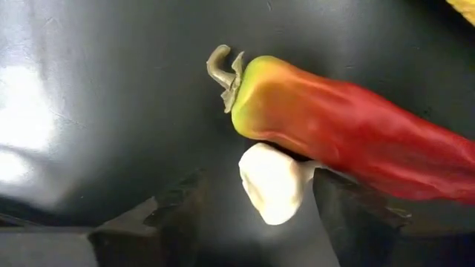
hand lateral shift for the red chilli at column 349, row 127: Right 2.9 centimetres.
